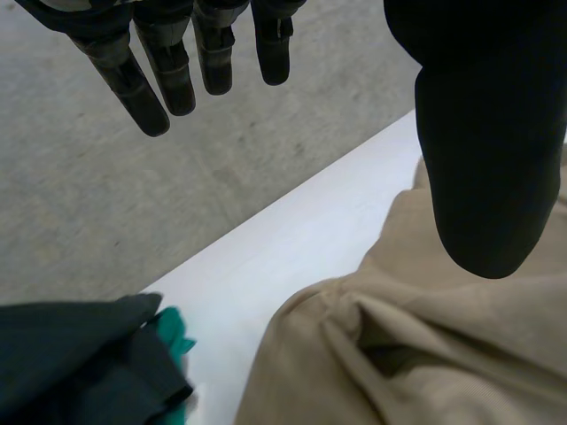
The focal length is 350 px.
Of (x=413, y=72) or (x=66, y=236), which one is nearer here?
(x=66, y=236)

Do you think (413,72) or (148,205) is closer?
(148,205)

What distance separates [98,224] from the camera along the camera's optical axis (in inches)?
22.78

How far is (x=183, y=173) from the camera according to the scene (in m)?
0.636

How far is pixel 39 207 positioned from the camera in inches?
20.98

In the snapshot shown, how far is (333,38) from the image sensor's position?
0.746 m

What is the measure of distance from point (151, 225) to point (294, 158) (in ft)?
1.050

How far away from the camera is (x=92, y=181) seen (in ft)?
1.850

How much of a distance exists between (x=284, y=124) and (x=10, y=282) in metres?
0.548

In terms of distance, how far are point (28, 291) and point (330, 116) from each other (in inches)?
25.76

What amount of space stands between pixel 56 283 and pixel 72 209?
0.125 metres

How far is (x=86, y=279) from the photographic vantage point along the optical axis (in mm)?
583

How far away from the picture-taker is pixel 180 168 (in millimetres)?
632

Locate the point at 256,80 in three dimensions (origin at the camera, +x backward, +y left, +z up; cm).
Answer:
(-67.6, 5.4, 26.4)

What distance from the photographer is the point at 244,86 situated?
0.666 meters

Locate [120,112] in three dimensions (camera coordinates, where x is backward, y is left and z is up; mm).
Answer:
(-566, 267, 170)
